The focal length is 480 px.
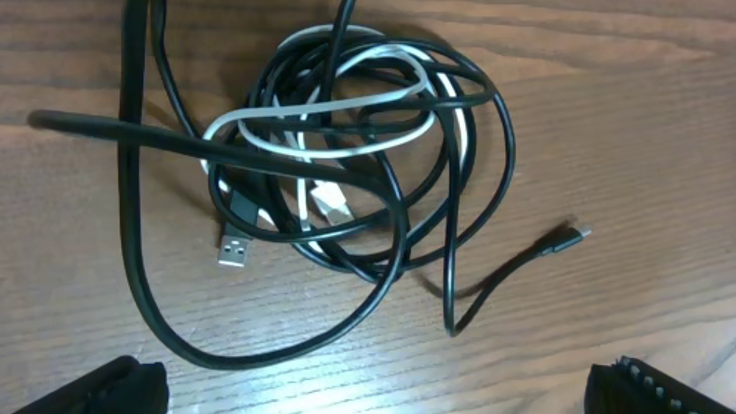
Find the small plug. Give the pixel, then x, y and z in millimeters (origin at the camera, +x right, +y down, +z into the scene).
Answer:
[574, 234], at (116, 15, 267)

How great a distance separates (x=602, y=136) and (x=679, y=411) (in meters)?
0.246

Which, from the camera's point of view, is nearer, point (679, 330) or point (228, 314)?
point (228, 314)

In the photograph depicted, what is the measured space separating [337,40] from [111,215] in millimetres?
128

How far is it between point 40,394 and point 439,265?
19.4 cm

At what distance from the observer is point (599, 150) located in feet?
0.935

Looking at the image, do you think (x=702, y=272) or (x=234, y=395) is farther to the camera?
(x=702, y=272)

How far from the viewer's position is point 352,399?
24.5 cm

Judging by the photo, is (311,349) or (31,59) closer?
(311,349)

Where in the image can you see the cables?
(345, 157)

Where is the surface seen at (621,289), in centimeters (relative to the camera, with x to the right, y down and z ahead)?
(15.6, 5.1, 28.9)

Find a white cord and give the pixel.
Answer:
(333, 105)

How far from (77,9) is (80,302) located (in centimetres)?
12.8

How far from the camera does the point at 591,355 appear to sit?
0.931ft

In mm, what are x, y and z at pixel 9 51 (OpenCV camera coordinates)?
(-152, -66, 206)

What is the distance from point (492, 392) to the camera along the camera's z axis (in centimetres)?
26.6

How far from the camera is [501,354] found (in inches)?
10.53

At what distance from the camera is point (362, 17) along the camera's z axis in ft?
0.809

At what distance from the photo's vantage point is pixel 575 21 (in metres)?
0.281

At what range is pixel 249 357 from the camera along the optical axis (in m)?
0.161
